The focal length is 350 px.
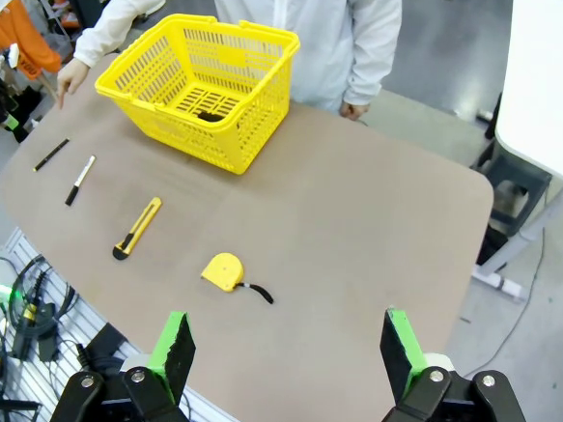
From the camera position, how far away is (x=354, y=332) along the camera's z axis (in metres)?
0.516

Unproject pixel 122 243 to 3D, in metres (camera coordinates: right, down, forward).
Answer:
(-0.307, 0.063, 0.630)

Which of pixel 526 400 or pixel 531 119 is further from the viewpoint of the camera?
pixel 526 400

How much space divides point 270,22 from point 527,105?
0.657 m

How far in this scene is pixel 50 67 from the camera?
2.017m

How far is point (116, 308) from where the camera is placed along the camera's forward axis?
0.581 metres

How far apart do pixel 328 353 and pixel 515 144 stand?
0.596m

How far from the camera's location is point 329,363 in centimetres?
49.8

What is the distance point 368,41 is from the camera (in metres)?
0.701

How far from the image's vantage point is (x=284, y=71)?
1.911ft

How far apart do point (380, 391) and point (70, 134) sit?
941mm

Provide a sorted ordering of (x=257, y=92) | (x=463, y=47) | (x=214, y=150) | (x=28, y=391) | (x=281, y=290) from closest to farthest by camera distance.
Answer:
(x=257, y=92) → (x=281, y=290) → (x=214, y=150) → (x=28, y=391) → (x=463, y=47)

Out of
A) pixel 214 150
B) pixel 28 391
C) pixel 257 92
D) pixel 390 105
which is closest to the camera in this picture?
pixel 257 92

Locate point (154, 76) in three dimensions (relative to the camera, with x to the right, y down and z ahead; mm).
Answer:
(-286, -301, 716)

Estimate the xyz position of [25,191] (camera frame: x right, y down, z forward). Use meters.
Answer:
(-0.677, -0.052, 0.758)

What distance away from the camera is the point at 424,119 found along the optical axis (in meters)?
1.845

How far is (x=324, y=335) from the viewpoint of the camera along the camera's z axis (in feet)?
1.707

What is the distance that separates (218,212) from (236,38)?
13.83 inches

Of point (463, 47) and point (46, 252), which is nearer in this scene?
point (46, 252)

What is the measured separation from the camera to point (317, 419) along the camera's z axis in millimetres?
459

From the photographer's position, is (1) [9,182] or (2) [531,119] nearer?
(2) [531,119]

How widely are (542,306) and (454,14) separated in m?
2.319

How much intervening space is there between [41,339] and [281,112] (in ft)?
2.600
